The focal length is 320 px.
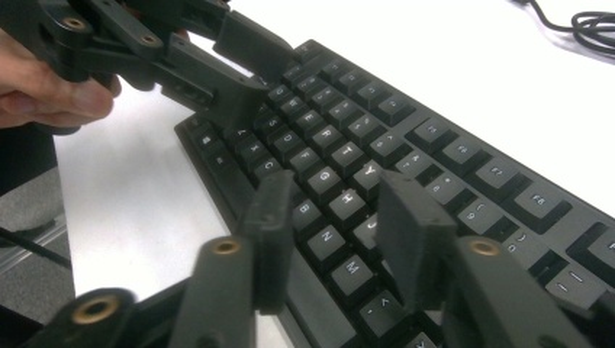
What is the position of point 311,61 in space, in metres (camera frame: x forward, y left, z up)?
(0.233, -0.003, 0.083)

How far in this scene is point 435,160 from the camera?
0.16 meters

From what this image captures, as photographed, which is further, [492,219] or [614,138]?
[614,138]

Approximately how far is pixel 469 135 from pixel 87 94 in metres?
0.19

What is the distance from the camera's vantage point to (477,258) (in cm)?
6.6

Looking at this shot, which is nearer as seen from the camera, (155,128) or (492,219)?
(492,219)

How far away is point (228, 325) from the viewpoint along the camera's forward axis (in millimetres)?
49

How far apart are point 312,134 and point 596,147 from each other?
0.15 m

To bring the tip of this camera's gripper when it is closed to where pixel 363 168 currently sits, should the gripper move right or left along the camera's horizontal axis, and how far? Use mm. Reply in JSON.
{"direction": "right", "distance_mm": 20}

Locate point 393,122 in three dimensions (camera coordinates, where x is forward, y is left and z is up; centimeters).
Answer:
(17.6, -4.8, 2.9)

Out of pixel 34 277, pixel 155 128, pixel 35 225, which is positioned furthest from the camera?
pixel 35 225

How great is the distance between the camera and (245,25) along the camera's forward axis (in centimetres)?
17.2

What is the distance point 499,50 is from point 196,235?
239mm

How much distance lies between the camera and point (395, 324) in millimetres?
116

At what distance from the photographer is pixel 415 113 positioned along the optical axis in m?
0.18

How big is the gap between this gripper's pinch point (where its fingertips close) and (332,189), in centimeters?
4.7

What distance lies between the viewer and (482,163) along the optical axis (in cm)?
14.7

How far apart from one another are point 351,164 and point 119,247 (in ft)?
0.50

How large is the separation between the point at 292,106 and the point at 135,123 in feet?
0.50

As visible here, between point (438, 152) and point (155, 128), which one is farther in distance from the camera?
point (155, 128)

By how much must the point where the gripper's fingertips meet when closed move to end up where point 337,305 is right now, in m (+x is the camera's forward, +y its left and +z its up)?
(0.015, -0.003, -0.047)

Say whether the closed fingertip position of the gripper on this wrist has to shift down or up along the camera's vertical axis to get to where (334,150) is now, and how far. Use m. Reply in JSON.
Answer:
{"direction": "up", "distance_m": 0.020}

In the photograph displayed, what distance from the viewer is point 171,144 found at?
0.792 ft

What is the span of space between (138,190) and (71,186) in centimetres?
6.5

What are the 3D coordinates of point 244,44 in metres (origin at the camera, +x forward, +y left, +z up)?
(0.178, 0.035, 0.074)

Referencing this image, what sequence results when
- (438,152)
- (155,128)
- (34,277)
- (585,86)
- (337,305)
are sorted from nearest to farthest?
1. (337,305)
2. (438,152)
3. (585,86)
4. (155,128)
5. (34,277)

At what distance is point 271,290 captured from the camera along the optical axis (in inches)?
2.88
